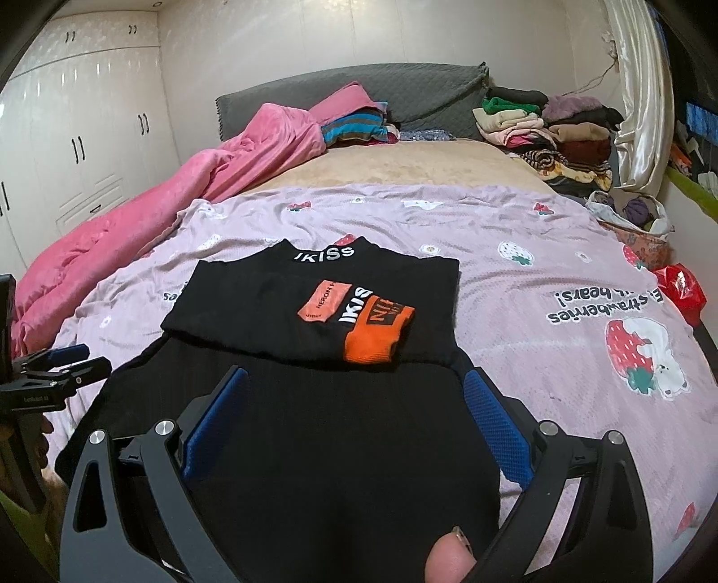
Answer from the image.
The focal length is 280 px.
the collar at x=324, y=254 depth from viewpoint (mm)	411
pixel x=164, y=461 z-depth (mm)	49
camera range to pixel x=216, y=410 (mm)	79
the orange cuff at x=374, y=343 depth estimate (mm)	256
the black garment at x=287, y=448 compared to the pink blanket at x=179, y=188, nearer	black garment
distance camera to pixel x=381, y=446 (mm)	184
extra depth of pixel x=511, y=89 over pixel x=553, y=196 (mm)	572
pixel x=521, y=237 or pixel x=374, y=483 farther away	pixel x=521, y=237
